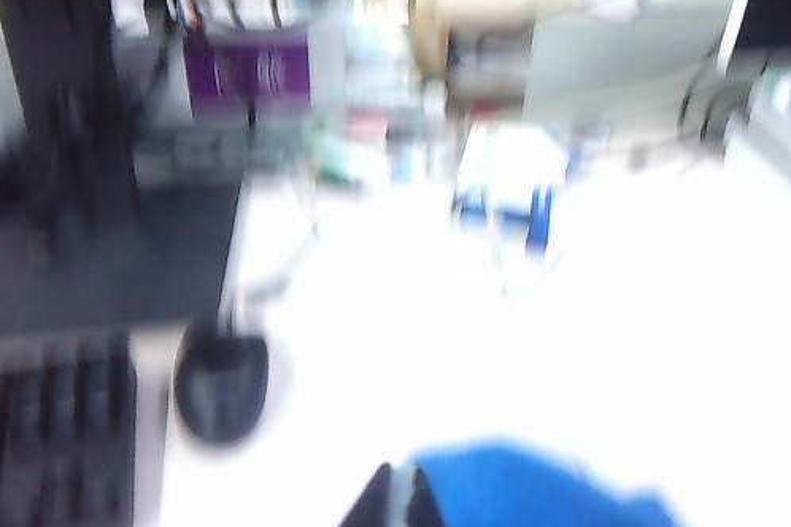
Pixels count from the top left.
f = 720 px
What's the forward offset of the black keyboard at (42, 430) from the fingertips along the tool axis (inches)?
9.5
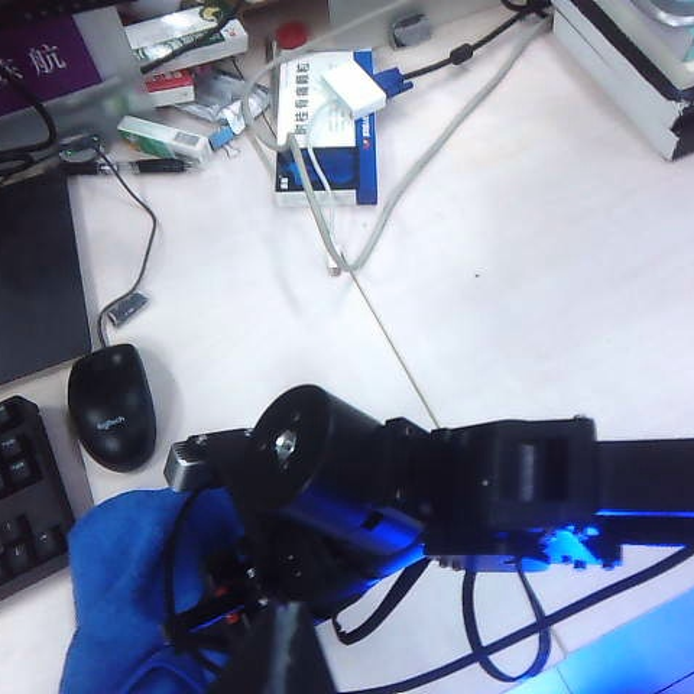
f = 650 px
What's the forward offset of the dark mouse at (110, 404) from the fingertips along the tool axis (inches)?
14.1
